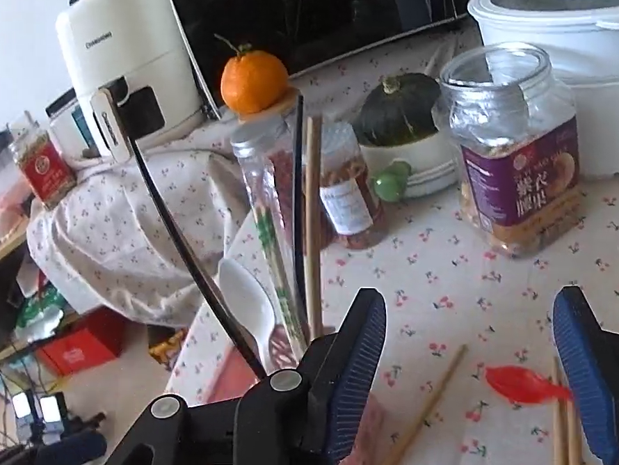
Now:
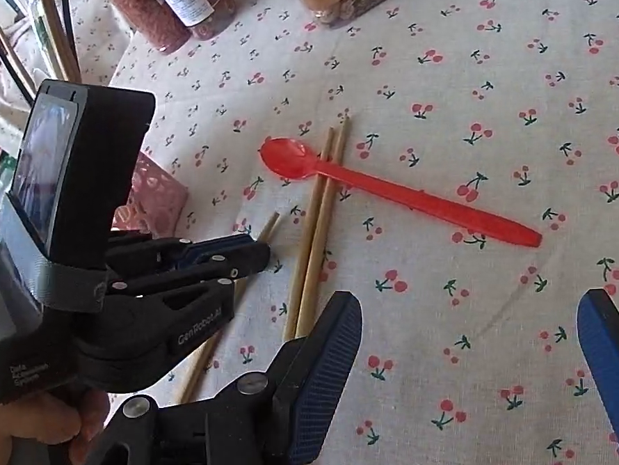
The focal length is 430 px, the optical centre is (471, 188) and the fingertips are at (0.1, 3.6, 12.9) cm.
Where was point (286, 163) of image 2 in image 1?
[519, 389]
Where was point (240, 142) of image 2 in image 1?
[444, 366]
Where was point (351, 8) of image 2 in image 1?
[537, 242]
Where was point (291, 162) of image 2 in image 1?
[526, 388]
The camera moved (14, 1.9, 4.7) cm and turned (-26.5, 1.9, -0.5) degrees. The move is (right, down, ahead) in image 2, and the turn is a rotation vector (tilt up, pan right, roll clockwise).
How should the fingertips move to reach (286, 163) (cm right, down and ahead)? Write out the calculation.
In image 1: (519, 389)
Lens distortion: too large to triangulate
Depth by eye: about 25.5 cm
Right of the camera: about -11.8 cm
Down from the camera: about -1.6 cm
Offset = (right, down, depth) - fingertips = (-11.8, -1.6, 25.5) - (0.1, 3.6, 12.9) = (-11.9, -5.2, 12.6) cm
If I closed now, would that point be between the fingertips? no
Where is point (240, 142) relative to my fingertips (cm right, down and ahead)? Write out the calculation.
In image 1: (444, 366)
Lens distortion: too large to triangulate
Depth by eye: about 28.3 cm
Right of the camera: about -17.1 cm
Down from the camera: about -3.4 cm
Offset = (right, down, depth) - fingertips = (-17.1, -3.4, 28.3) - (0.1, 3.6, 12.9) = (-17.2, -7.0, 15.4) cm
If I closed now, would that point be between the fingertips? no
